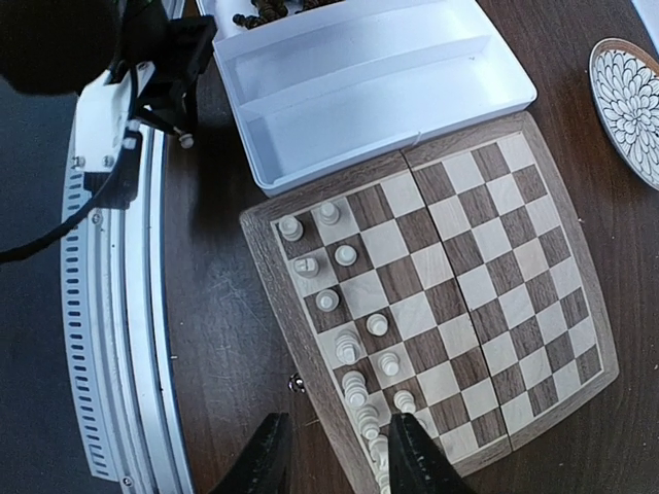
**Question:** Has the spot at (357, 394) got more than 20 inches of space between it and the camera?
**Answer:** No

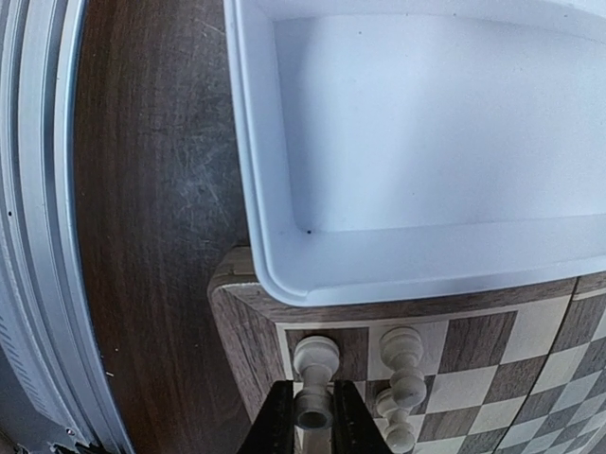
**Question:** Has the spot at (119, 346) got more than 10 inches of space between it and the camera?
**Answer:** No

